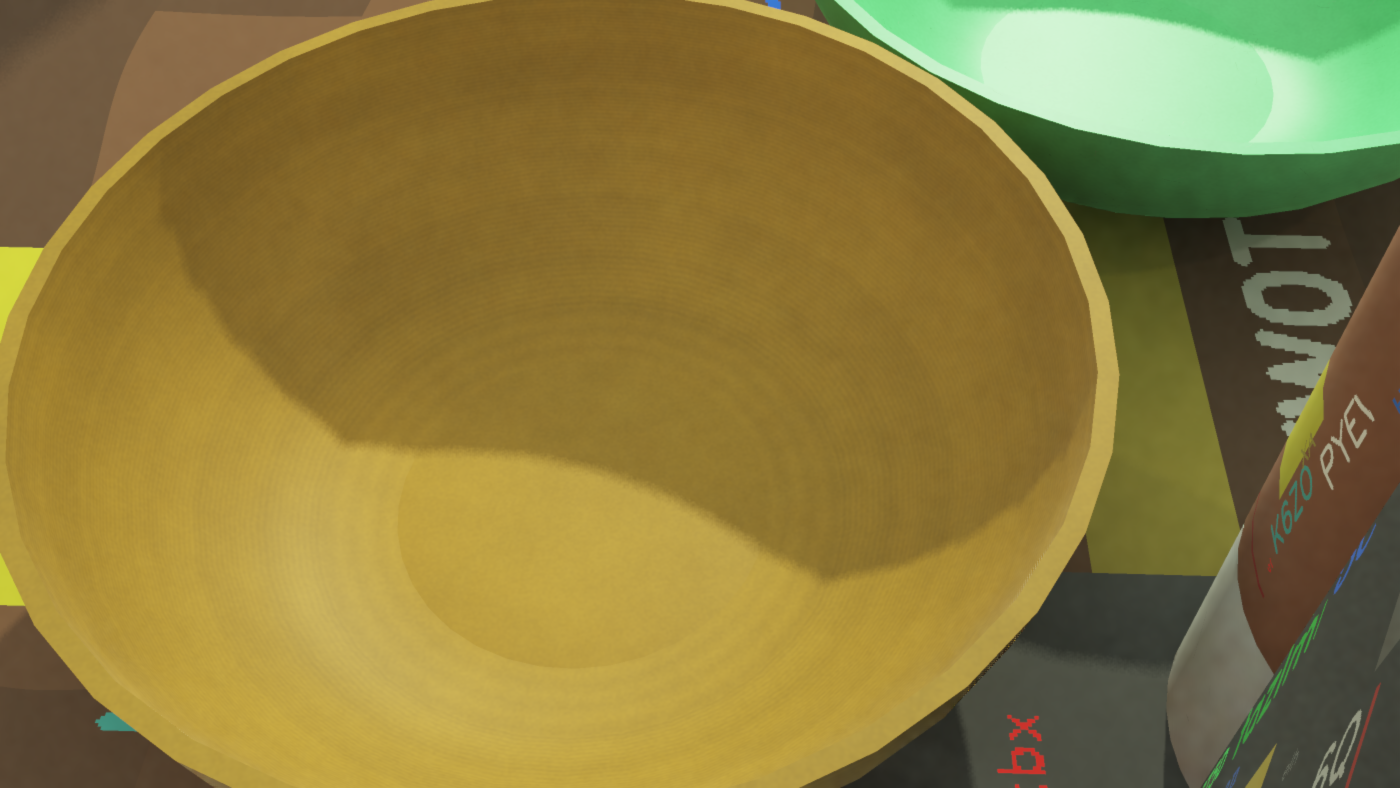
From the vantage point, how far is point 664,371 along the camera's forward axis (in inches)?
10.50

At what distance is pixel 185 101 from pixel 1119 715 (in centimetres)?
24.3

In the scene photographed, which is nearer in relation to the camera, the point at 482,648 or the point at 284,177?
the point at 482,648

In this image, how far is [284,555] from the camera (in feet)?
0.77

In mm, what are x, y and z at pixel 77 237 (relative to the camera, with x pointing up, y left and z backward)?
(25, 98, -220)

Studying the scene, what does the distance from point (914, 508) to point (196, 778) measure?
12.3 cm

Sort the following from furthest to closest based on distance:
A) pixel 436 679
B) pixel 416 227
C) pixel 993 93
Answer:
pixel 416 227 → pixel 993 93 → pixel 436 679

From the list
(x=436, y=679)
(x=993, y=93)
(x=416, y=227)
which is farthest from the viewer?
(x=416, y=227)

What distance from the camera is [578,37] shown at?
0.866ft

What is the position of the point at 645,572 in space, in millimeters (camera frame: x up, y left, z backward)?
(-30, 9, -239)

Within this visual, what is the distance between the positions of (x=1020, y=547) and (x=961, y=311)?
0.177 feet

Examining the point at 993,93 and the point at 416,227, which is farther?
the point at 416,227

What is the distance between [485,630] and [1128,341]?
13.7cm

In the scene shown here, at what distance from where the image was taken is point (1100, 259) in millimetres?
290

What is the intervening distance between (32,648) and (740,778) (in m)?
0.12

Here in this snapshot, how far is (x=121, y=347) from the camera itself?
0.23 metres

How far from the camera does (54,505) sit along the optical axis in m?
0.20

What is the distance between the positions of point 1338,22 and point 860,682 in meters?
0.21

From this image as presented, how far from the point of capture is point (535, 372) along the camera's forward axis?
0.27 meters

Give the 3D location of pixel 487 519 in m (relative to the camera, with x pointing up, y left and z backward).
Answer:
(-0.022, 0.037, -0.246)

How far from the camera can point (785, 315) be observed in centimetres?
26.6

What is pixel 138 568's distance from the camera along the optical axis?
0.691 ft

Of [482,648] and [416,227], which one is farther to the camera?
[416,227]
